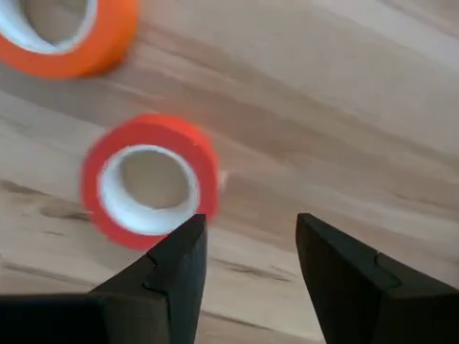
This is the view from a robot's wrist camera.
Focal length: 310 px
To reach the white core @ (3, 15), the hand has to go left.
For the jaws to point directly at the white core @ (3, 15), the camera frame direction is up.
The along-axis distance from the fingertips to the white core @ (3, 15) works out to 3.6 cm.
